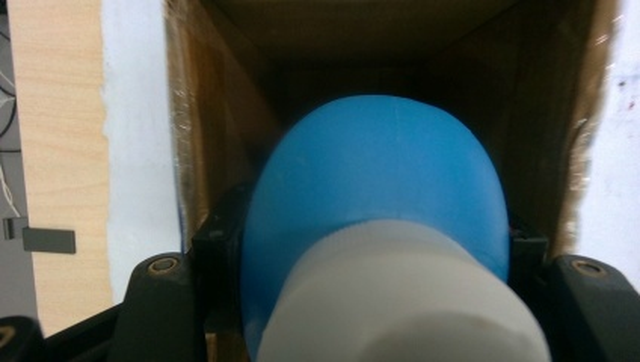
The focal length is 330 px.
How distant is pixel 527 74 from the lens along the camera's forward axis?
9.8 centimetres

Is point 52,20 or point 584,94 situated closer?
point 584,94

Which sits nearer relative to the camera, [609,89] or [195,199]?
[195,199]

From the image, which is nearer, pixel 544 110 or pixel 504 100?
pixel 544 110

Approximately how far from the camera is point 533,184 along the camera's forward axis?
0.078m

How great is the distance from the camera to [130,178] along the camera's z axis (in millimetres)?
256

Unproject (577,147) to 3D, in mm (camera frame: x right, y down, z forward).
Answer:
(63, -8, 80)

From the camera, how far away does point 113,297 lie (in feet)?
0.931

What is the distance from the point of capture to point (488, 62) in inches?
3.83

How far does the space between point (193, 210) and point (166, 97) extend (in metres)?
0.204

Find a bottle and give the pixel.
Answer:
[391, 300]

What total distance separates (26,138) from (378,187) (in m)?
0.324

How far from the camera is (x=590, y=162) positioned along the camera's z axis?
23.7 cm

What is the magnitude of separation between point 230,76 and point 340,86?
13.2cm

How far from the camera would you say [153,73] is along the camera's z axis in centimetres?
24.2

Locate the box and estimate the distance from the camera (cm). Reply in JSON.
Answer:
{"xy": [218, 136], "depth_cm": 9.8}

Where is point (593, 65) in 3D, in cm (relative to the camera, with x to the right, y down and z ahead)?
(6.3, -2.7, 7.5)

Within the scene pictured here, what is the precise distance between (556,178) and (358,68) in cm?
15.8

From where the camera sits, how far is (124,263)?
10.80 inches
